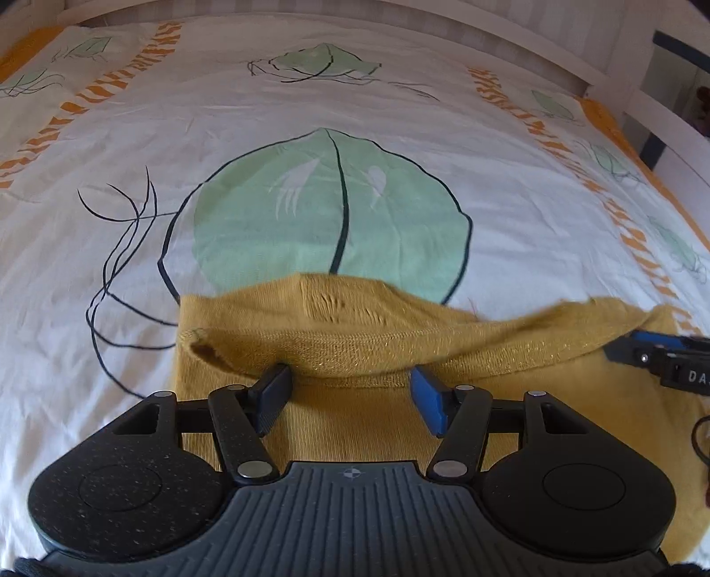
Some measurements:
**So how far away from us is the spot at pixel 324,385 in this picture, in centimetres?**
15.3 centimetres

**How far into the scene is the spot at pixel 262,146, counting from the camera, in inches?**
11.8 inches

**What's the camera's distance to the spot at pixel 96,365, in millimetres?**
137 millimetres

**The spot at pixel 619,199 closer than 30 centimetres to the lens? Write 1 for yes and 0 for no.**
0

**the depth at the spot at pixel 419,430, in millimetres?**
141 millimetres

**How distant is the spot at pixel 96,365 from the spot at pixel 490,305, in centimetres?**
24.3 centimetres

